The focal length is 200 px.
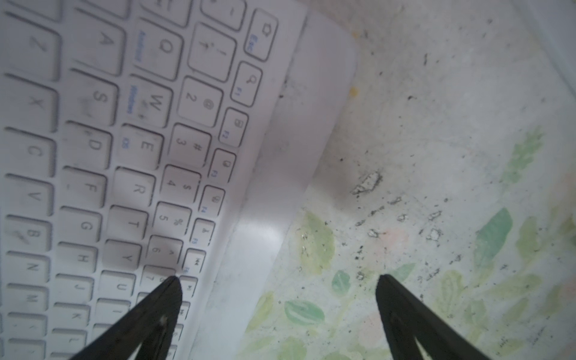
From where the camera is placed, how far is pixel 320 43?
0.078 meters

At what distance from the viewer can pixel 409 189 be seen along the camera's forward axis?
0.116 metres

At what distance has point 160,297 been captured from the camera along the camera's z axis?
0.080 meters

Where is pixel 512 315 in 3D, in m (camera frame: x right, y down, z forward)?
(0.223, 0.127, 0.195)

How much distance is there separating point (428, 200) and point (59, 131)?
0.584ft

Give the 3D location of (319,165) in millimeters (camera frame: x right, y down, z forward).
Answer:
(18, -4, 98)

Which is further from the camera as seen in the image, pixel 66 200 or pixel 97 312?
pixel 97 312

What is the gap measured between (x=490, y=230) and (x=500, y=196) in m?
0.026

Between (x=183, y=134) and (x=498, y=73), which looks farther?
(x=498, y=73)

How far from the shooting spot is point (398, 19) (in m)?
0.083

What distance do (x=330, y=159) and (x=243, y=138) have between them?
0.140 ft

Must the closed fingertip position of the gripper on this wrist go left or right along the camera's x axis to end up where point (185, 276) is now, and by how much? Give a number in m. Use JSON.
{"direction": "left", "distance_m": 0.050}

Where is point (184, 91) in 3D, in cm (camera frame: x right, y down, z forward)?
(-3.6, -2.9, 7.5)

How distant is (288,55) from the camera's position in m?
0.077

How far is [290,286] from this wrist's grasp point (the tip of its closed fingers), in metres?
0.034

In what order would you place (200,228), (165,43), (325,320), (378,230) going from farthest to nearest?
(325,320) → (378,230) → (200,228) → (165,43)

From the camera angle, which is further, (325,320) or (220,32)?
(325,320)

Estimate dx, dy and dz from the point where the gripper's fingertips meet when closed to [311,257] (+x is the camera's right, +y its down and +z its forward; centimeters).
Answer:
(1.8, -0.4, 2.6)

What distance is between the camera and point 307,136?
90mm

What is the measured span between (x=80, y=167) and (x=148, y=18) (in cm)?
5.8

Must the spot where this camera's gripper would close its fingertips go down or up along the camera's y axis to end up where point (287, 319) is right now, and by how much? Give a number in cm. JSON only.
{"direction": "down", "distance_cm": 4.2}

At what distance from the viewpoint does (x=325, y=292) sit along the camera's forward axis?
134 mm

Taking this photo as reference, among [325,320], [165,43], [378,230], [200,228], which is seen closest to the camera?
[165,43]

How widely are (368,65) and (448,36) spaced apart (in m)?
0.040

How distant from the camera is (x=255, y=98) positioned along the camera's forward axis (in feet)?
0.264

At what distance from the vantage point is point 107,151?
0.077 metres

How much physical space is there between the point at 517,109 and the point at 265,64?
140 mm
